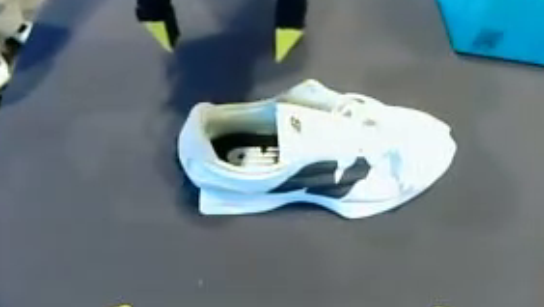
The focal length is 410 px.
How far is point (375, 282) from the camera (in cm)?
40.1
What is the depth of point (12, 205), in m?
0.404
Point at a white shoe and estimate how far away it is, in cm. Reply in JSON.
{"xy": [348, 155], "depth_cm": 36.2}
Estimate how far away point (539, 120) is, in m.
0.506
